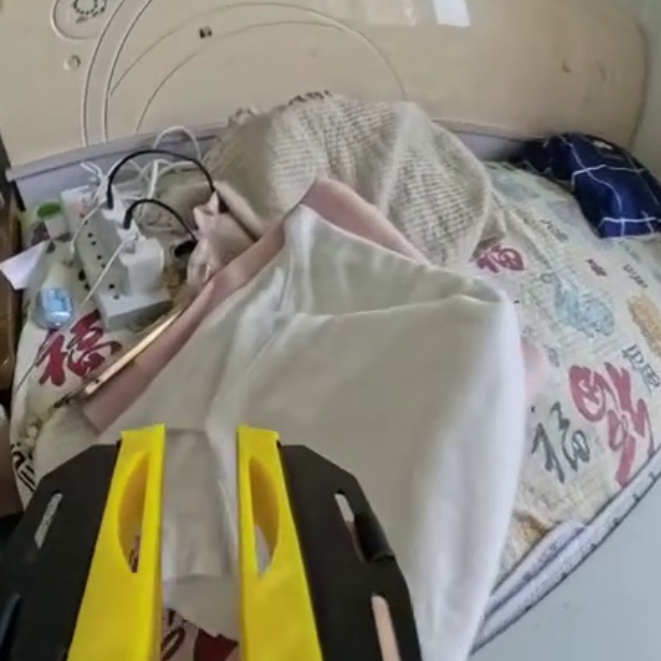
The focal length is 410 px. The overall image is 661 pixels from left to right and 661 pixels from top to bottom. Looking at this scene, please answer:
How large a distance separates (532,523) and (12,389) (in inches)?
37.58

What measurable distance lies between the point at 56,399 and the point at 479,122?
5.744 feet

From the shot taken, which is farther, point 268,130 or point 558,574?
point 268,130

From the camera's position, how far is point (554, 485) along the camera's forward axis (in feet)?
2.318

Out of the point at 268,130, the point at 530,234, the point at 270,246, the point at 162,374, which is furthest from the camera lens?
the point at 530,234

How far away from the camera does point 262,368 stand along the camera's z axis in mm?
539

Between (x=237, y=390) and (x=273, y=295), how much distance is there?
0.192 meters

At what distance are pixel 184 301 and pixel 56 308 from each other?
0.250 m

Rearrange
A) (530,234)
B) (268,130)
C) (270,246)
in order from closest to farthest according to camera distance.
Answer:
(270,246)
(268,130)
(530,234)

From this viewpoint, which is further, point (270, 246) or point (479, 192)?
point (479, 192)

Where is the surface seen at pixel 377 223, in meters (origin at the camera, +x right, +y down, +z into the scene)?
(0.080, -0.173, 0.686)

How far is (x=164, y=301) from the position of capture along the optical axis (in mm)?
664

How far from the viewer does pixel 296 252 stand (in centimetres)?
68.8

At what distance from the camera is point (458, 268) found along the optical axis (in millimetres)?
953

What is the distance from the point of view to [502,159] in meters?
1.757

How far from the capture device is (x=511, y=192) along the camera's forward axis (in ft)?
4.670

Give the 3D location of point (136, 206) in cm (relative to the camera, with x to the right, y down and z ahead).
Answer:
(-34.9, -25.2, 72.8)

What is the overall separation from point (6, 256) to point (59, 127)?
1.448ft

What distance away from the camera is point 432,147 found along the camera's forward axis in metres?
1.083

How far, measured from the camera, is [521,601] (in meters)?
0.537

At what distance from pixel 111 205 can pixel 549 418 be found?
95.0 centimetres

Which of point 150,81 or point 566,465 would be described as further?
point 150,81

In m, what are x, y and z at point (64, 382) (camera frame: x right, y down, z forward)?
(-0.439, 0.068, 0.588)
